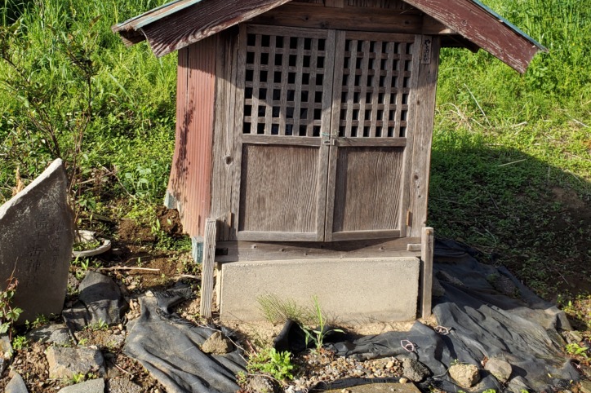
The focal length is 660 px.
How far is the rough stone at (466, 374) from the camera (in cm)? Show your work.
Endpoints: (449, 374), (480, 374)
Physical size: about 12.7 cm
Apparent size = 480 - 449 = 31 px
Distance from the camera = focal length * physical size / apparent size = 660 * 12.7 / 31 = 270.4 cm
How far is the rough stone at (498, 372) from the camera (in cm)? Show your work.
Endpoints: (486, 359), (509, 379)
Physical size: about 11.3 cm
Apparent size = sqrt((509 - 486)^2 + (379 - 359)^2) = 30 px
Distance from the camera = focal length * physical size / apparent size = 660 * 11.3 / 30 = 248.6 cm
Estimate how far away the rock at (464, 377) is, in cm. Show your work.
Endpoints: (449, 375), (480, 375)
Physical size: about 12.6 cm
Apparent size = 480 - 449 = 31 px
Distance from the camera = focal length * physical size / apparent size = 660 * 12.6 / 31 = 268.3 cm
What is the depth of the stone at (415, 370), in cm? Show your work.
Endpoints: (402, 360), (430, 377)
Physical size: about 11.9 cm
Apparent size = sqrt((430 - 402)^2 + (377 - 360)^2) = 33 px
Distance from the camera = focal length * physical size / apparent size = 660 * 11.9 / 33 = 238.0 cm
